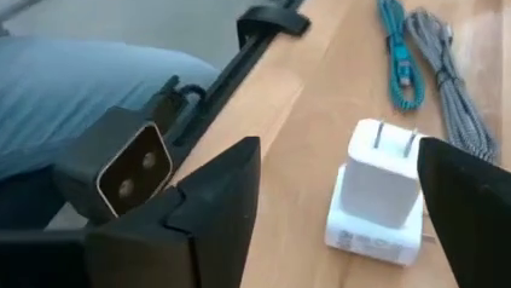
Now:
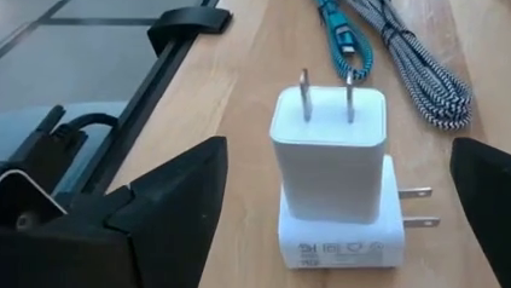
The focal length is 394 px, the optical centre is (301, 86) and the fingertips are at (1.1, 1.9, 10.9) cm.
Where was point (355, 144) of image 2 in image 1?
[406, 175]
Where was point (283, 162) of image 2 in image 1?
[348, 172]
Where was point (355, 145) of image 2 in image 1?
[405, 175]
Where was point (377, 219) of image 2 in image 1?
[403, 228]
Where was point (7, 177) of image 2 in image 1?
[147, 127]
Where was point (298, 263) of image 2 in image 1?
[335, 243]
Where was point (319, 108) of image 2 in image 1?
[386, 142]
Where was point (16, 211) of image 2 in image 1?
[145, 151]
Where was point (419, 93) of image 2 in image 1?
[456, 136]
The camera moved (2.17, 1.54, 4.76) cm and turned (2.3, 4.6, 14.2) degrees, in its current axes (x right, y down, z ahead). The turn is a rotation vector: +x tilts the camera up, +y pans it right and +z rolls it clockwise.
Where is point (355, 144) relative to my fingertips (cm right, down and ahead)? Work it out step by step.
Match in image 1: (406, 175)
Lens distortion: small
Corrected for the turn = (406, 175) rotated by (-2.3, -4.6, -14.2) degrees = (394, 165)
Shift in x = 394 − 355 = 39 px
Pixels from centre = 394 − 301 = 93 px
Depth = (focal length × move right − pixels from centre × move ahead) / shift = (394 × 2.17 − 93 × 4.76) / 39 = (854.98 − 442.68) / 39 = 412.3 / 39 = 10.6 cm
Right of the camera = (x − centre x) × depth / focal length = (355 − 301) × 10.6 / 394 = 1.5 cm
Down from the camera = (y − centre y) × depth / focal length = (144 − 86) × 10.6 / 394 = 1.6 cm
From the fingertips = (right, down, depth) − fingertips = (1.5, 1.6, 10.6) − (1.1, 1.9, 10.9) = (0.4, -0.3, -0.3) cm
Between the fingers? yes
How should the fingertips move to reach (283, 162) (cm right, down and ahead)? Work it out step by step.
Match in image 1: (348, 172)
Lens distortion: small
Corrected for the turn = (348, 172) rotated by (-2.3, -4.6, -14.2) degrees = (338, 177)
Shift in x = 338 − 283 = 55 px
Pixels from centre = 338 − 301 = 37 px
Depth = (focal length × move right − pixels from centre × move ahead) / shift = (394 × 2.17 − 37 × 4.76) / 55 = (854.98 − 176.12) / 55 = 678.86 / 55 = 12.3 cm
Right of the camera = (x − centre x) × depth / focal length = (283 − 301) × 12.3 / 394 = -0.6 cm
Down from the camera = (y − centre y) × depth / focal length = (162 − 86) × 12.3 / 394 = 2.4 cm
From the fingertips = (right, down, depth) − fingertips = (-0.6, 2.4, 12.3) − (1.1, 1.9, 10.9) = (-1.7, 0.5, 1.4) cm
Between the fingers? maybe
